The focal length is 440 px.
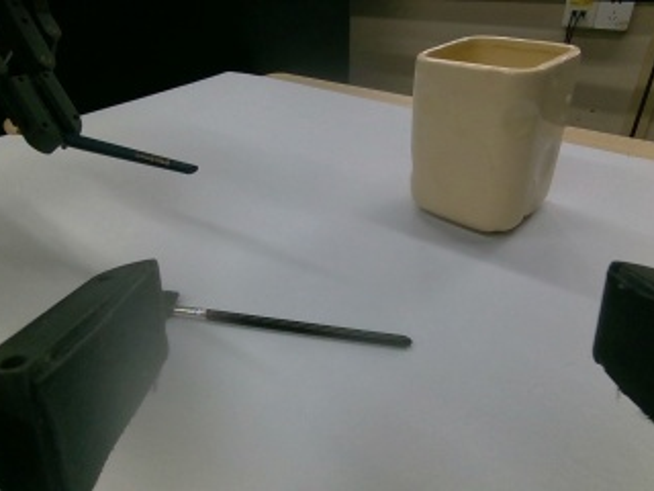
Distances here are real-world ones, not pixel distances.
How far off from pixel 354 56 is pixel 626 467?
183.4cm

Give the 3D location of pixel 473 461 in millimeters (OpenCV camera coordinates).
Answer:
(58, 86, 174)

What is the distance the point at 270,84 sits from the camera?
649mm

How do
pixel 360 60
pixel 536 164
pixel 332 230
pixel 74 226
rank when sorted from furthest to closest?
pixel 360 60
pixel 74 226
pixel 332 230
pixel 536 164

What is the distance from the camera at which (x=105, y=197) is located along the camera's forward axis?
15.18 inches

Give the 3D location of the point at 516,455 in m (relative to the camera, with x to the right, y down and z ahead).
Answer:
(0.076, 0.084, 0.174)

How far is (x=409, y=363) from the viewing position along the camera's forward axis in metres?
0.216

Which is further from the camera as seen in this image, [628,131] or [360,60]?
[360,60]

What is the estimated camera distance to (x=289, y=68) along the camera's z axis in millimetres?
1273

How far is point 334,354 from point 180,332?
0.087 meters

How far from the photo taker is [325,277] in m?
0.276

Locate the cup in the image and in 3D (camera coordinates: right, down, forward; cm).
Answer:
(491, 129), at (9.6, -6.7, 25.4)

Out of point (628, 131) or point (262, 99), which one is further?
point (628, 131)

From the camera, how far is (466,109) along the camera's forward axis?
0.849 feet

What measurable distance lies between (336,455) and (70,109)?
0.239m

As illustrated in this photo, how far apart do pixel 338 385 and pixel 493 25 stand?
4.982ft

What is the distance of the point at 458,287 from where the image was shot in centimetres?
25.8

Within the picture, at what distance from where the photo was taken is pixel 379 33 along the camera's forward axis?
1.674 meters
